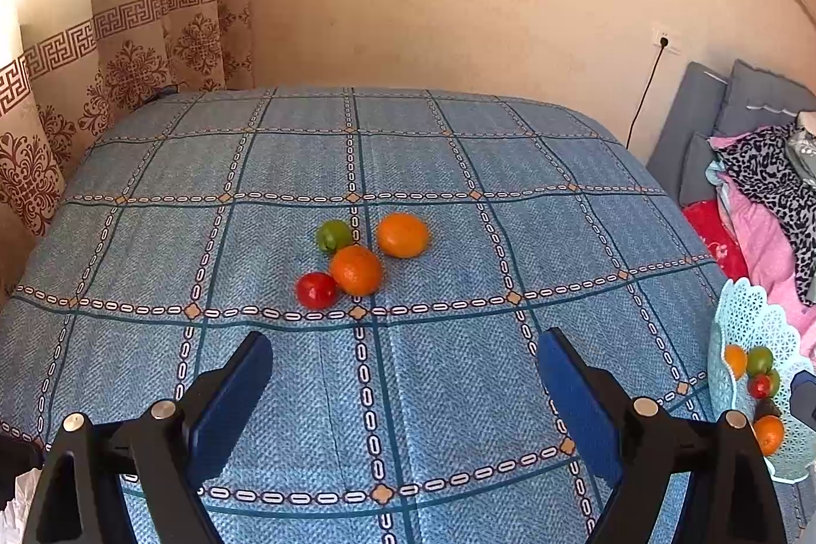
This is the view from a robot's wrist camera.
Tell me the width of the red tomato at x=314, y=290 in the real world. (in cm)
3.0cm
what depth is the green fruit at x=334, y=234 at
(in cm)
27.9cm
In this picture, how far from the camera is the red tomato at x=314, y=290? (in cm)
24.3cm
